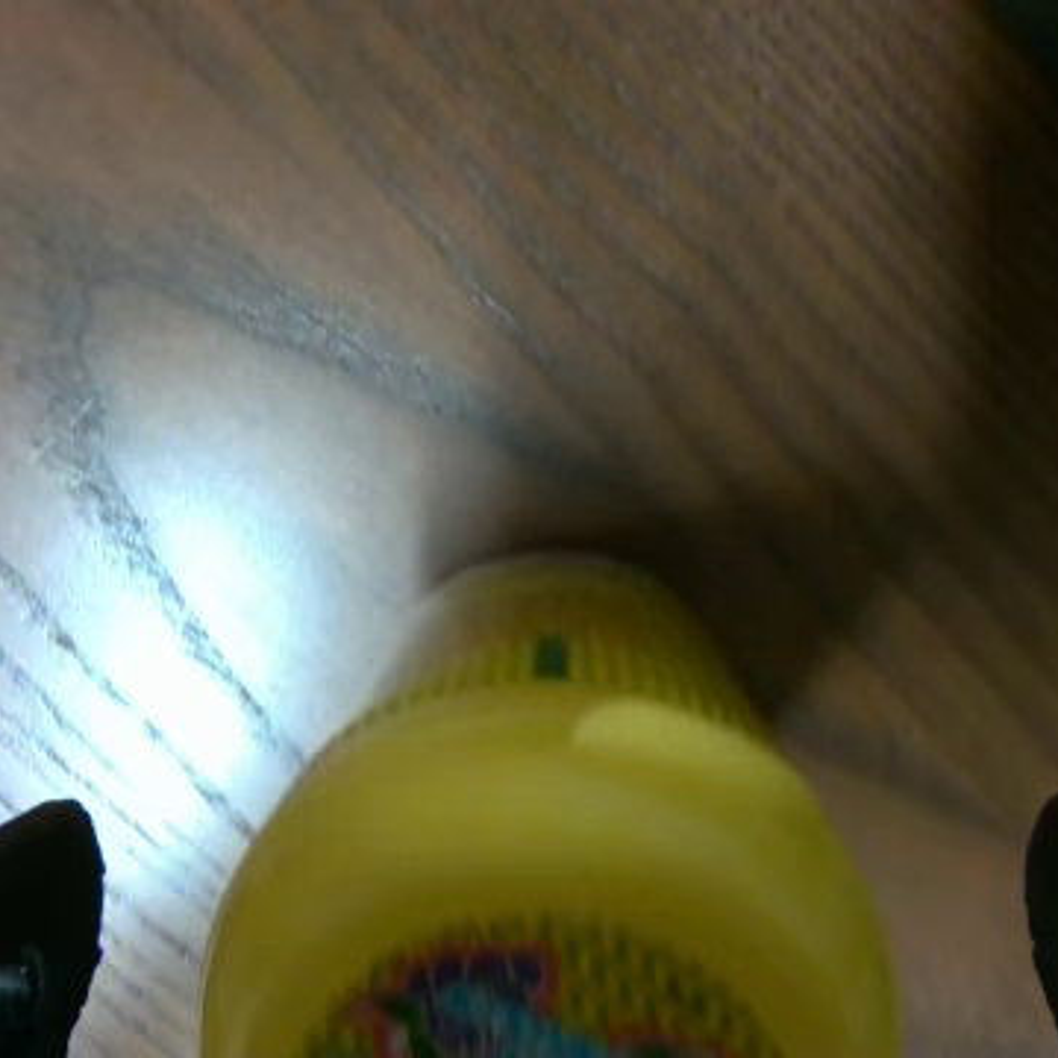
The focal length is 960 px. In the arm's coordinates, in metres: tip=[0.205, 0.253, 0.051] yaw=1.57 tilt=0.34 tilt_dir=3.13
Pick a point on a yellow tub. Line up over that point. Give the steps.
Yellow tub: at (545, 880)
Going straight down, the gripper lands at: (552, 700)
Gap right in the picture ~ 0.000 m
Gap up in the picture ~ 0.013 m, after correcting for the viewing angle (in raw pixels, the point is below the landing spot)
Picture right, in the arm's axes = (cos(yaw), sin(yaw)) = (cos(1.57), sin(1.57)) = (0.001, 1.000)
Picture up, in the arm's axes = (-sin(yaw), cos(yaw)) = (-1.000, 0.001)
Move = gap right * picture right + gap up * picture up = 0.000 * (0.001, 1.000) + 0.013 * (-1.000, 0.001) = (-0.013, 0.000) m
New position = tip + move = (0.205, 0.253) + (-0.013, 0.000) = (0.192, 0.253) m
Distance to move = sqrt((-0.013)**2 + 0.000**2) = 0.013 m
Lined up before the move (within 0.02 m)? 0.013 < 0.02, so yes
